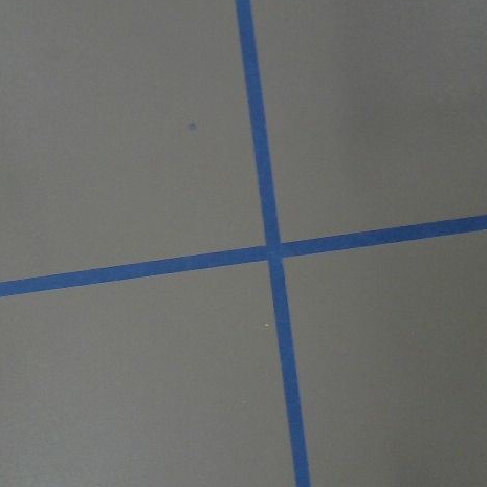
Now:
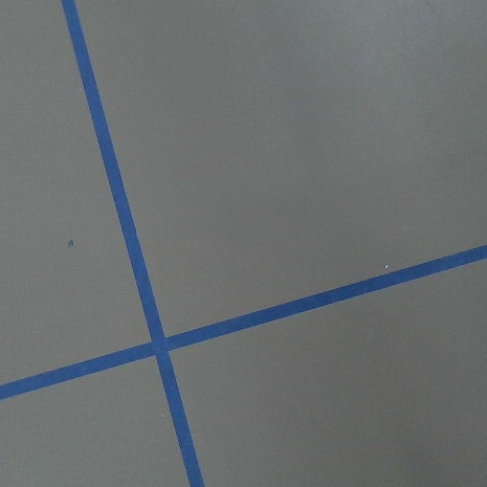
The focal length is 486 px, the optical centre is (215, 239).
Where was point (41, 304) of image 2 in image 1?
[153, 188]
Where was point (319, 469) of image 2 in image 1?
[427, 406]
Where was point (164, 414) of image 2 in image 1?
[269, 322]
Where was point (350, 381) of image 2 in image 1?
[479, 319]
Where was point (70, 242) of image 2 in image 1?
[191, 125]
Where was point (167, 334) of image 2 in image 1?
[283, 240]
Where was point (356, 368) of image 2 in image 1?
out of view
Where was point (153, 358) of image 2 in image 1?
[265, 263]
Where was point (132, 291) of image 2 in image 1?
[251, 188]
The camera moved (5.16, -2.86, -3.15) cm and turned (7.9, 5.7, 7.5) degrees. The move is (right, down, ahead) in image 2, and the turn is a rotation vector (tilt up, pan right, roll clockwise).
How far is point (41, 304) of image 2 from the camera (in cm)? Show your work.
In image 1: (153, 188)
Lens distortion: small
Corrected for the turn = (153, 188) rotated by (-7.9, -5.7, -7.5) degrees = (102, 267)
Shift in x = 102 − 41 = 61 px
Pixels from centre = 102 − 215 = -113 px
Depth = (focal length × move right − pixels from centre × move ahead) / shift = (486 × 5.16 − (-113) × (-3.15)) / 61 = (2507.76 − 355.95) / 61 = 2151.81 / 61 = 35.3 cm
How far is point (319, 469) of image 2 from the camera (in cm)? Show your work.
In image 1: (427, 406)
Lens distortion: small
Corrected for the turn = (427, 406) rotated by (-7.9, -5.7, -7.5) degrees = (406, 449)
Shift in x = 406 − 319 = 87 px
Pixels from centre = 406 − 215 = 191 px
Depth = (focal length × move right − pixels from centre × move ahead) / shift = (486 × 5.16 − 191 × (-3.15)) / 87 = (2507.76 − (-601.65)) / 87 = 3109.41 / 87 = 35.7 cm
